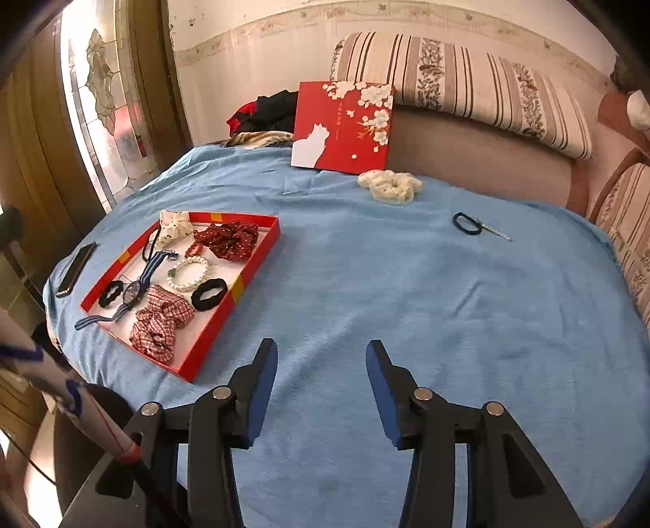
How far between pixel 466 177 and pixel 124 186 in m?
1.308

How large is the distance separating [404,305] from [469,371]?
4.34 inches

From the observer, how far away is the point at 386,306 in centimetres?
28.7

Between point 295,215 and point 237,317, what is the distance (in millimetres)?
219

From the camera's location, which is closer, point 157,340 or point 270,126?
point 157,340

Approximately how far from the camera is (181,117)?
0.935 metres

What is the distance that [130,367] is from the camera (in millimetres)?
232

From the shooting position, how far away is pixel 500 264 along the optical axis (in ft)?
1.053

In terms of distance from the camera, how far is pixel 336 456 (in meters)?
0.174

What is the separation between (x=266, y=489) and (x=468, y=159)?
728mm

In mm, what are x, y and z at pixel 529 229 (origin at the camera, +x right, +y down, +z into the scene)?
(445, -110, 388)

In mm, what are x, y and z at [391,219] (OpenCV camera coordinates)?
(118, -103, 401)

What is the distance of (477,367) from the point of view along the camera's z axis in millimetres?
219

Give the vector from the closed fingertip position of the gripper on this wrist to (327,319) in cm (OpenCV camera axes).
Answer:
(0.6, 0.7, 14.7)

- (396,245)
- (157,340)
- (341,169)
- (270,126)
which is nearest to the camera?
(157,340)

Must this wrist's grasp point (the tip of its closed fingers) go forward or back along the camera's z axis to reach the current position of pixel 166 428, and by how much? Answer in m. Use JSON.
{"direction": "back", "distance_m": 0.070}

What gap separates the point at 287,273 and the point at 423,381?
214 millimetres

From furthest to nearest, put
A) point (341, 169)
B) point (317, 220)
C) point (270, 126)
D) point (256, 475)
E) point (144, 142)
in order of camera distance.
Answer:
point (144, 142)
point (270, 126)
point (341, 169)
point (317, 220)
point (256, 475)

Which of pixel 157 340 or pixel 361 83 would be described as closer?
pixel 157 340

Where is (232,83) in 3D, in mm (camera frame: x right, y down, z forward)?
(-413, -915, 833)

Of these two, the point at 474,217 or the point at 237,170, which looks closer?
the point at 474,217

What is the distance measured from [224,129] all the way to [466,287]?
4.147ft

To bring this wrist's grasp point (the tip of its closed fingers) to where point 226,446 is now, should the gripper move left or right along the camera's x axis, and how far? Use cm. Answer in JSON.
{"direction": "left", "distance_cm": 2.9}

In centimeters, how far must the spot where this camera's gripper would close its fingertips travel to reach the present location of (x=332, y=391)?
11.1

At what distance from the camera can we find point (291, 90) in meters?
0.796

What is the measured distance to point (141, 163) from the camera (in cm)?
85.5

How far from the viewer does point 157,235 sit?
363mm
